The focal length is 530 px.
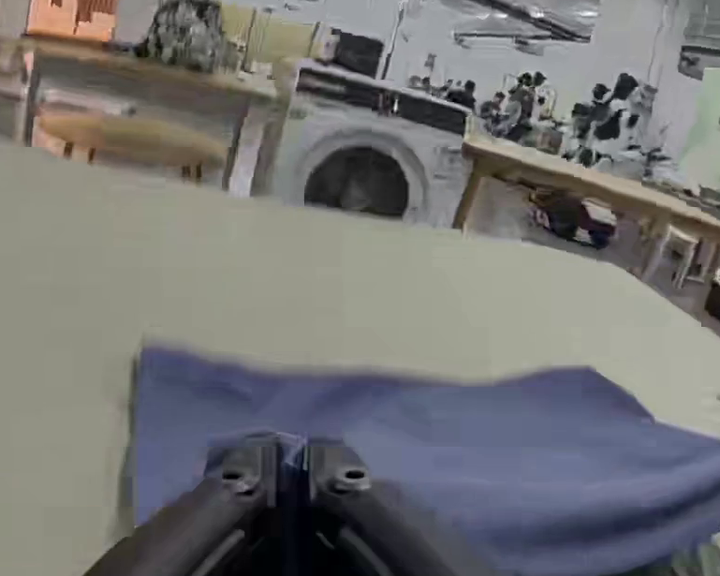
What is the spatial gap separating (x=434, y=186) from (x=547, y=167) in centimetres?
43.3

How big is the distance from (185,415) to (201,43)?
1.487 metres

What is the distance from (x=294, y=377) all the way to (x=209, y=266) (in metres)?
0.260

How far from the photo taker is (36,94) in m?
1.506

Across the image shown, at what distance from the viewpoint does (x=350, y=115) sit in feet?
5.116

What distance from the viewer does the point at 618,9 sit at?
5913 millimetres

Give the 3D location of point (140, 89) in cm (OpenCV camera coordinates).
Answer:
(-68.1, -61.6, 148.8)

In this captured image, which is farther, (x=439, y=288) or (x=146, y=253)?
(x=439, y=288)

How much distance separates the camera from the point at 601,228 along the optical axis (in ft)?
14.628

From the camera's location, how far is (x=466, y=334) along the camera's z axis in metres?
0.758

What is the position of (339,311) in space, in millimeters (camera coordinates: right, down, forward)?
(-27, 31, 708)

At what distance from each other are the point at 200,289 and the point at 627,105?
15.145 ft

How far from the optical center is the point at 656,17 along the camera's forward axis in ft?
18.976

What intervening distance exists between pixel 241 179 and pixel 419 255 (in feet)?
3.098

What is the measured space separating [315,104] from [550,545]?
4.610 feet

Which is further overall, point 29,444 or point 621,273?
point 621,273

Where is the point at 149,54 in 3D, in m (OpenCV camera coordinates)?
(-0.709, -0.788, 1.591)

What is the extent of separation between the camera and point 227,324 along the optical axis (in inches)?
23.03

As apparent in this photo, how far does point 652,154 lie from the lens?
430.2 centimetres

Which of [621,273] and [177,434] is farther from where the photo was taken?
[621,273]

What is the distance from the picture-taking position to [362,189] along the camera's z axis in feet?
5.683

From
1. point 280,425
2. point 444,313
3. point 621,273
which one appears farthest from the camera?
point 621,273

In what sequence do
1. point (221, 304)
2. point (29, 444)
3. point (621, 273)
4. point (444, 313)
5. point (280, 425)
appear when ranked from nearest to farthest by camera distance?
point (29, 444)
point (280, 425)
point (221, 304)
point (444, 313)
point (621, 273)
